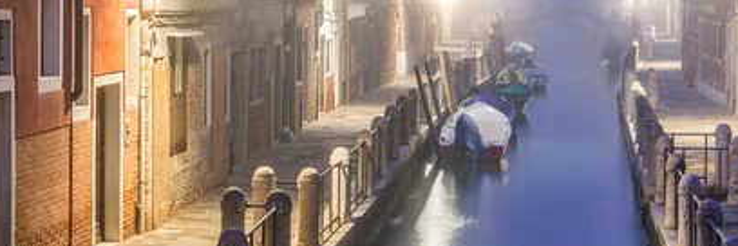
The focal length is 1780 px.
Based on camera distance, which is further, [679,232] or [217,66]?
[217,66]

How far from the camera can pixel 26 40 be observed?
1637cm

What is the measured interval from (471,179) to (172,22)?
44.0ft

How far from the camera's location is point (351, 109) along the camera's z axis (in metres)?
41.0

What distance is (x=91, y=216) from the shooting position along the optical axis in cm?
1849

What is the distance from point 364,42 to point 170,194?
996 inches

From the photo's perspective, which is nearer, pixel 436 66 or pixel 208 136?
pixel 208 136

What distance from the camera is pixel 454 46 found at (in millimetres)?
75669

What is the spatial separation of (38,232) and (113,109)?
325 centimetres

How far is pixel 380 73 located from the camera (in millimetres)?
50518

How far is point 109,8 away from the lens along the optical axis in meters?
19.1

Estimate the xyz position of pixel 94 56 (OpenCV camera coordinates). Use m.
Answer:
(-2.80, -0.68, 18.65)

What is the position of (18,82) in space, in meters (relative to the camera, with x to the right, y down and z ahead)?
(-3.07, -0.37, 16.12)

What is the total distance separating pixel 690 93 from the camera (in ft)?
153

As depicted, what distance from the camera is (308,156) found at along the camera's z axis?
95.9ft

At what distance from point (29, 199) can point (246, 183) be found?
28.8ft

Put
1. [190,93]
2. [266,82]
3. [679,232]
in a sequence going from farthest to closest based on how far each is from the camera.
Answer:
[266,82], [190,93], [679,232]

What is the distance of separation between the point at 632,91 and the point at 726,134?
18574mm

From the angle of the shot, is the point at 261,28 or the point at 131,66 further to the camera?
the point at 261,28

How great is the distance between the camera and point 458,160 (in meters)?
35.6

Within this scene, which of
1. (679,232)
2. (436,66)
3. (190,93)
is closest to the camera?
(679,232)

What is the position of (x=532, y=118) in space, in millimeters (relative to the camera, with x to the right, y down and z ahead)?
(4545, -120, 49317)

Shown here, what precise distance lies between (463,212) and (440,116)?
1166 centimetres
